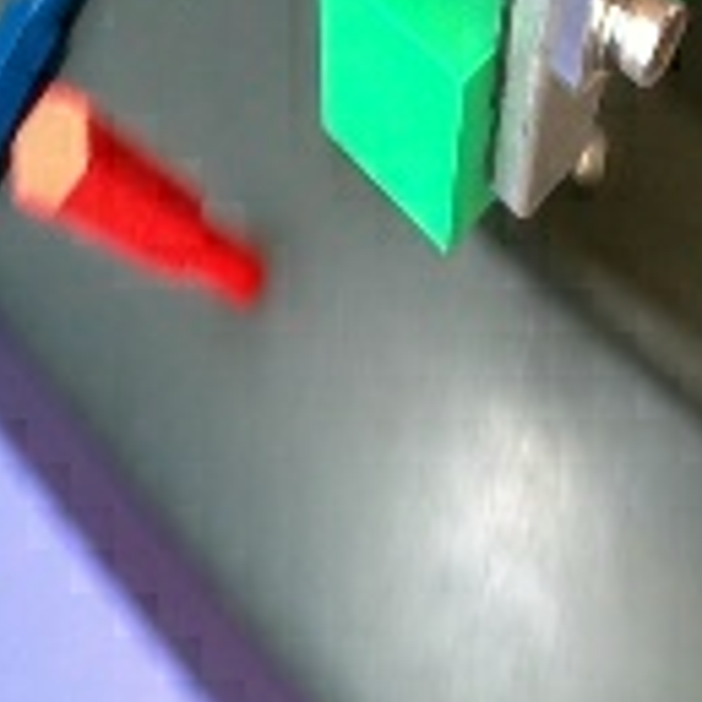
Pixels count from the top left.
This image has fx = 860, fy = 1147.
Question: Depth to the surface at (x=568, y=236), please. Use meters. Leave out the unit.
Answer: 0.251

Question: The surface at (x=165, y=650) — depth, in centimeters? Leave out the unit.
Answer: 23.1

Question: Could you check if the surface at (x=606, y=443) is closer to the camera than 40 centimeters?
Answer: yes

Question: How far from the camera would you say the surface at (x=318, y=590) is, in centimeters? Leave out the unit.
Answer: 27.2

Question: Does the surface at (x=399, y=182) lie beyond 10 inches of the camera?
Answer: no

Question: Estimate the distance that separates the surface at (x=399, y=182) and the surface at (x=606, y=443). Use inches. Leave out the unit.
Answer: 5.0

